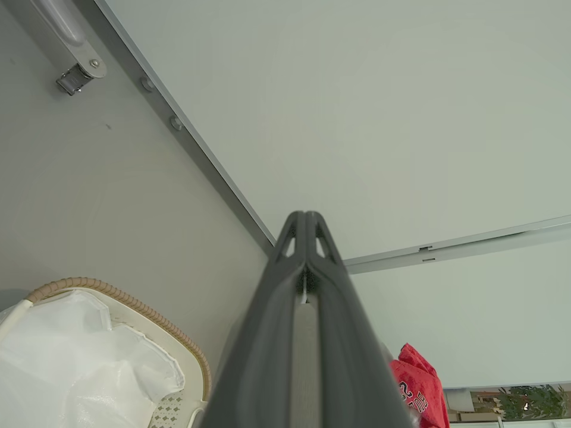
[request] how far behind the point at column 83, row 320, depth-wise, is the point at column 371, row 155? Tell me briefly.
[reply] 30.8 cm more distance.
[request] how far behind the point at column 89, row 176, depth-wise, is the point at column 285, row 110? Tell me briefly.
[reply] 8.9 cm more distance.
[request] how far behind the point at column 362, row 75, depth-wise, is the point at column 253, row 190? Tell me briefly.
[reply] 20.9 cm more distance.
